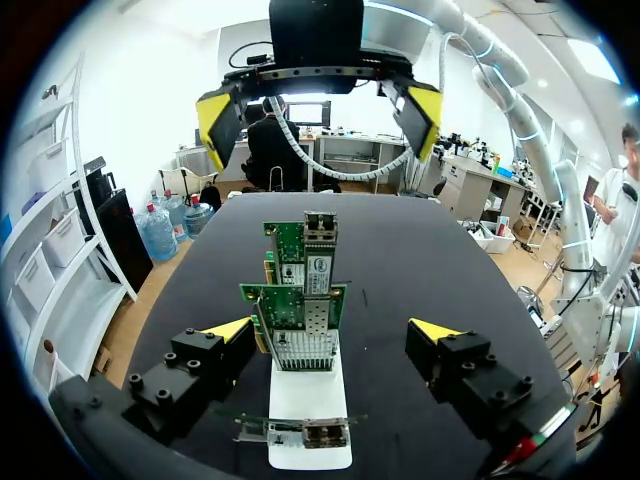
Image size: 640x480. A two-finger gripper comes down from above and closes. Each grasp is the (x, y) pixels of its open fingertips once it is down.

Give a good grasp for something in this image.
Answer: [[272, 265], [359, 287]]

